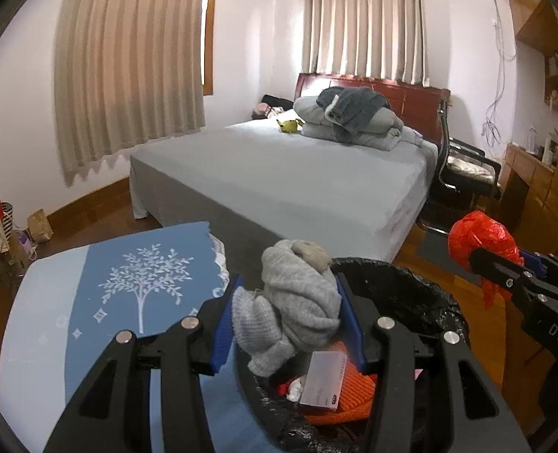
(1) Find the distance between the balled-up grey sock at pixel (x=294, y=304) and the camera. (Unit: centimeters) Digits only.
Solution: 8.4
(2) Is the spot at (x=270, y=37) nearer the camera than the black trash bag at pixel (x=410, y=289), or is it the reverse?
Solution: black trash bag at pixel (x=410, y=289)
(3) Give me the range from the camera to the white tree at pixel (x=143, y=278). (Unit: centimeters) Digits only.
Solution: 36.5
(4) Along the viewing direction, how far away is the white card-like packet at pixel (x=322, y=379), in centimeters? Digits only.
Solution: 29.9
